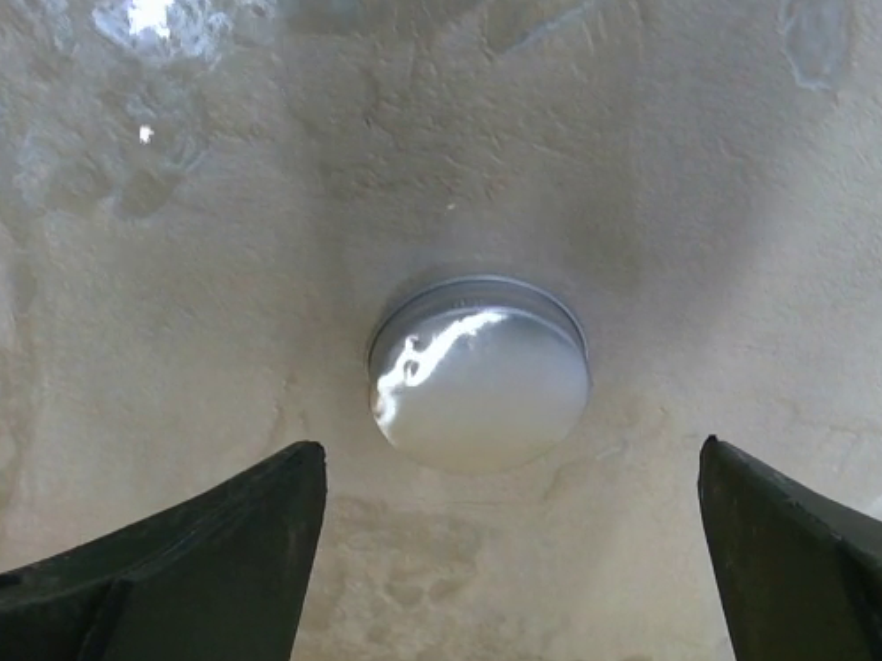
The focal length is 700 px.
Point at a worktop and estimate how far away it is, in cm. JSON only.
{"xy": [820, 147], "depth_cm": 14.5}
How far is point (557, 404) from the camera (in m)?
0.173
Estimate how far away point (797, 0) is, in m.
0.126
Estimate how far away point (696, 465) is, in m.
0.205
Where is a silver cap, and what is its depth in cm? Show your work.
Pixel: (480, 376)
Endpoints: (370, 381), (587, 364)
Apparent size = √((587 - 370)² + (381 - 364)²) = 218 px
Actual size ≈ 5.1 cm
Distance = focal length × actual size / apparent size = 700 × 5.1 / 218 = 16.4 cm
